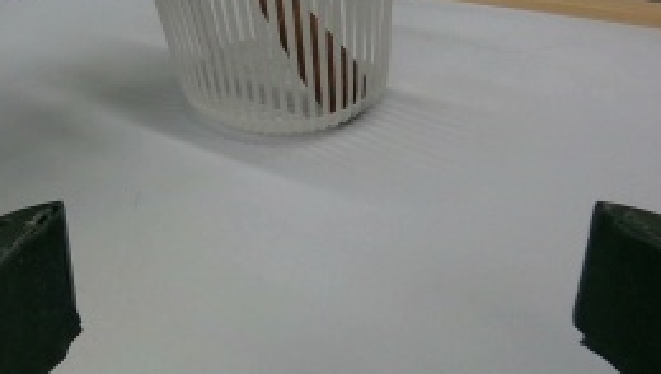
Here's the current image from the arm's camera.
<question>What's the depth of the spot at (166, 291) in this frame?</question>
<answer>That's 21.9 centimetres.</answer>
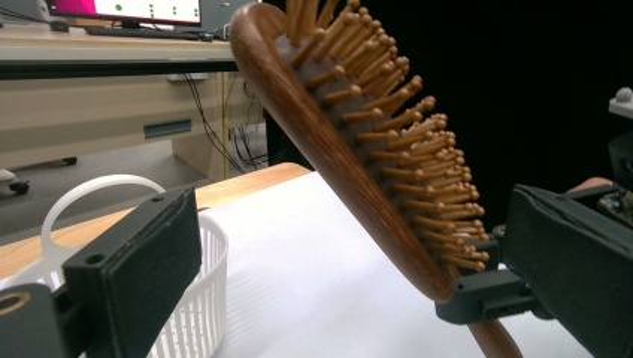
<question>What's the depth of the spot at (170, 118) in this frame?</question>
<answer>That's 143.4 centimetres.</answer>
